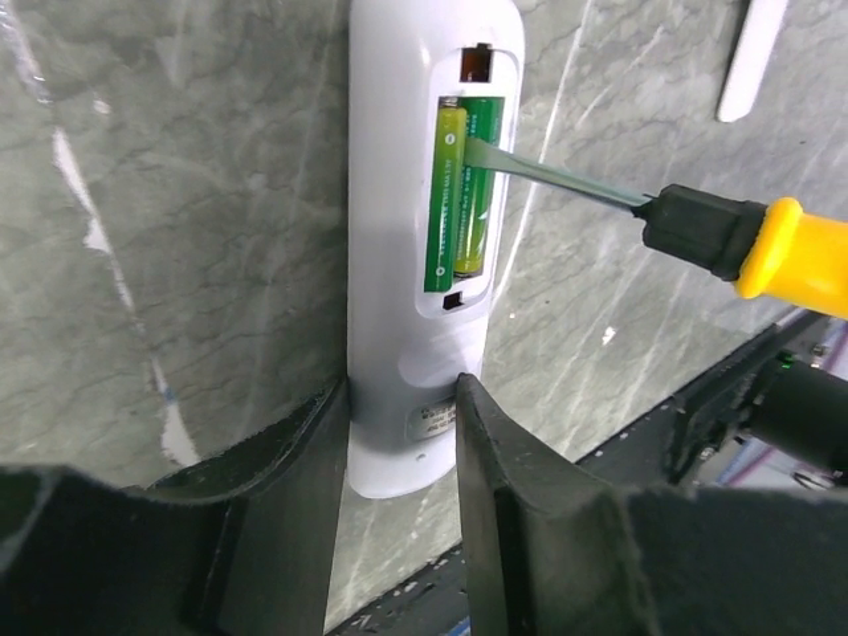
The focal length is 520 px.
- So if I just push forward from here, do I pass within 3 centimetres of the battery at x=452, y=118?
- no
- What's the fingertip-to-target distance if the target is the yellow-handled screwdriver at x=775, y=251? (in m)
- 0.095 metres
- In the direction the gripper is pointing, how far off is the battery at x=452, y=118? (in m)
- 0.023 metres
